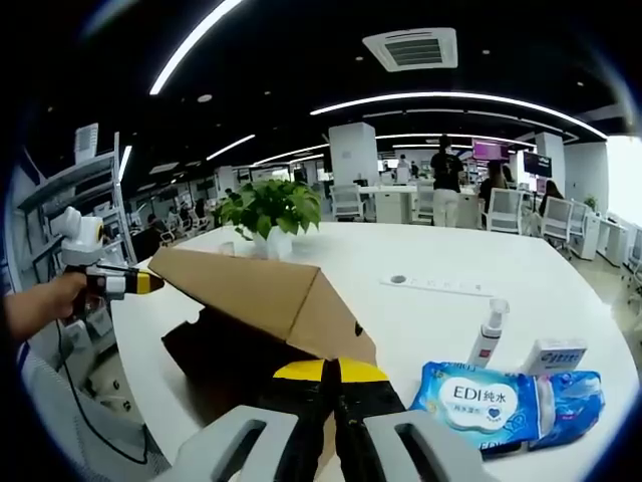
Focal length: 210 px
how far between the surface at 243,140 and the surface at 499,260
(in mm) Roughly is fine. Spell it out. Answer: Five thousand six hundred ninety-nine millimetres.
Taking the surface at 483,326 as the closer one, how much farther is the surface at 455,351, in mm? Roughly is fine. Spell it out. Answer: Sixty-seven millimetres.
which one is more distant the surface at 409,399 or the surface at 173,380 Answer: The surface at 173,380.
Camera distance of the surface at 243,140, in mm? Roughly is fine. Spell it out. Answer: Four thousand four hundred ninety-four millimetres.
